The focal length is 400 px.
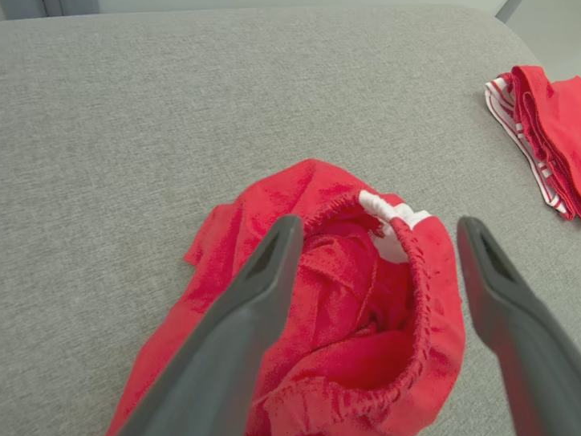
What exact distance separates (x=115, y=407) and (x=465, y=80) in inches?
15.52

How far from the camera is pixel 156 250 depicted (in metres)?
0.230

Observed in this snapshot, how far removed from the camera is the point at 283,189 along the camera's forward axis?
20.4 centimetres

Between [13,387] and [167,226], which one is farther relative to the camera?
[167,226]

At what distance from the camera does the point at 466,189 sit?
0.308 m

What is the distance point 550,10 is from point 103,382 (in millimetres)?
2023

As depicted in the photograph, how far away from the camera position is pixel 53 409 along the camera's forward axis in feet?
0.626

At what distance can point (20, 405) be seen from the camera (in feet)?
0.620

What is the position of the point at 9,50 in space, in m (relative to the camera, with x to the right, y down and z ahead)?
(-0.178, -0.108, 0.277)

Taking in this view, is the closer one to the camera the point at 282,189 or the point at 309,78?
the point at 282,189

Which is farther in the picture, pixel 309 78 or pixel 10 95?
pixel 309 78

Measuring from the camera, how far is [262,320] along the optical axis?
0.081m

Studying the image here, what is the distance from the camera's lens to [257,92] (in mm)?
301

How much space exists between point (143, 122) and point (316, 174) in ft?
0.416

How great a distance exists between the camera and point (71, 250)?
0.221 meters

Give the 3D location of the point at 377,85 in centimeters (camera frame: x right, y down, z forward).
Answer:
(7.8, -12.0, 34.0)

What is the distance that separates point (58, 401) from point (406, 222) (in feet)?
0.567
